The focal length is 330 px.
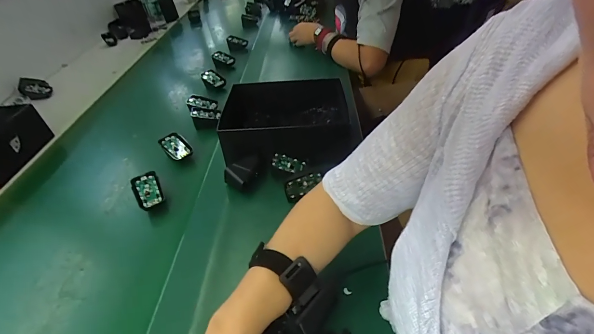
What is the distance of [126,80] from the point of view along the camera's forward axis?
861 millimetres

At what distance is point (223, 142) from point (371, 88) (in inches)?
22.33

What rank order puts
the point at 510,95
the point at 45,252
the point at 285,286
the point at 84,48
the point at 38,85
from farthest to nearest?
the point at 84,48 > the point at 38,85 > the point at 45,252 > the point at 285,286 > the point at 510,95

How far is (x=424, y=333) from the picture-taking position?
206 mm

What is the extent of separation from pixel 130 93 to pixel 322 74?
0.524 metres

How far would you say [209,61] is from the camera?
1070 mm

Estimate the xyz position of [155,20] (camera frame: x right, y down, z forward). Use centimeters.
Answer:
(-51.3, -53.1, 118.0)

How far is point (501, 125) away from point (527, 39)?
0.060 metres

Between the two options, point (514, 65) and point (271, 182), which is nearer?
point (514, 65)

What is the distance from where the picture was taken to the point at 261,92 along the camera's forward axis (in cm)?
66.5

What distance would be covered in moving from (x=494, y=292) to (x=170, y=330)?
59.8 cm

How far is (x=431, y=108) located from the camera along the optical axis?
10.23 inches

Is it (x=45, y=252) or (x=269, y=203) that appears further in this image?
(x=45, y=252)

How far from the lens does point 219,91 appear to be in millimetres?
849

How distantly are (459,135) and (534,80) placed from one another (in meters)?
0.051

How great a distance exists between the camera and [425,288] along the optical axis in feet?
0.699

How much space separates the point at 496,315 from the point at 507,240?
0.138ft

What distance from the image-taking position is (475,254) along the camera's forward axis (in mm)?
201

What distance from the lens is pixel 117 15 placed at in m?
1.307

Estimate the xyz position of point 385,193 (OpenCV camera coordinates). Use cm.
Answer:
(8.7, 2.6, 32.1)

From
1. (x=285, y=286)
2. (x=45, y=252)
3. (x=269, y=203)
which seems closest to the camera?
(x=285, y=286)

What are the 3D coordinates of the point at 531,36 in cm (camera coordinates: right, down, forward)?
(14.7, -8.2, 20.5)

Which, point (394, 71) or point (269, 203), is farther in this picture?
point (394, 71)
